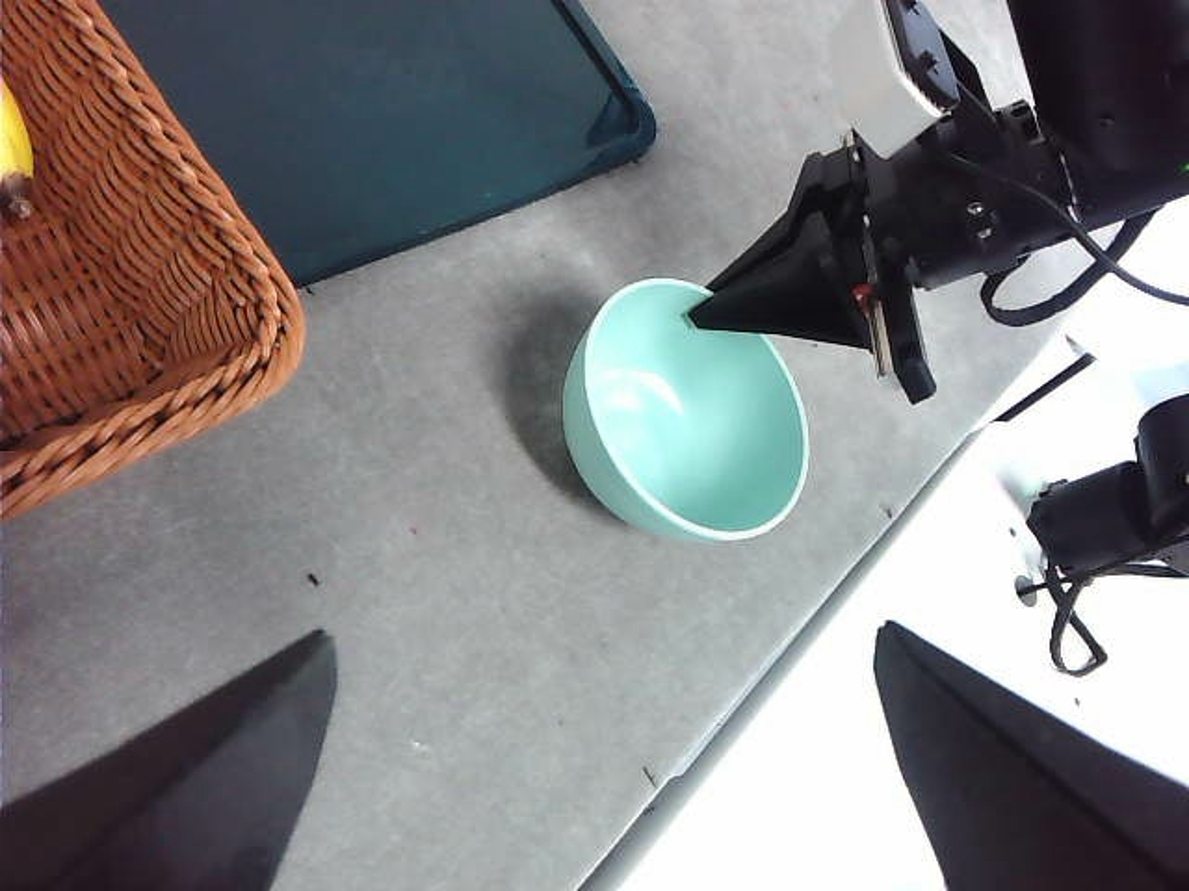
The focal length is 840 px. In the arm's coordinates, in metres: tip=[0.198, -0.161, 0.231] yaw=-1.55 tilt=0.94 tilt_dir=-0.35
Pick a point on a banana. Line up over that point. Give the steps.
Banana: pixel (13, 138)
Going straight down, the gripper lands at: (340, 797)
Error right in the picture ≈ -0.140 m
Error up in the picture ≈ 0.183 m
Picture right, in the arm's axes = (cos(yaw), sin(yaw)) = (cos(-1.55), sin(-1.55)) = (0.021, -1.000)
Picture up, in the arm's axes = (-sin(yaw), cos(yaw)) = (1.000, 0.021)
Move = error right * picture right + error up * picture up = -0.140 * (0.021, -1.000) + 0.183 * (1.000, 0.021) = (0.180, 0.144) m
New position = tip + move = (0.198, -0.161) + (0.180, 0.144) = (0.378, -0.017) m
Distance to move = sqrt(0.180^2 + 0.144^2) = 0.231 m
Lined up already (within 0.02 m)? 0.231 >= 0.02, so no
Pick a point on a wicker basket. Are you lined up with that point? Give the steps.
Wicker basket: pixel (151, 316)
Going straight down, the gripper lands at: (340, 797)
Error right in the picture ≈ -0.093 m
Error up in the picture ≈ 0.151 m
Picture right, in the arm's axes = (cos(yaw), sin(yaw)) = (cos(-1.55), sin(-1.55)) = (0.021, -1.000)
Picture up, in the arm's axes = (-sin(yaw), cos(yaw)) = (1.000, 0.021)
Move = error right * picture right + error up * picture up = -0.093 * (0.021, -1.000) + 0.151 * (1.000, 0.021) = (0.149, 0.096) m
New position = tip + move = (0.198, -0.161) + (0.149, 0.096) = (0.347, -0.065) m
Distance to move = sqrt(0.149^2 + 0.096^2) = 0.177 m
Lined up (within 0.02 m)? 0.177 >= 0.02, so no
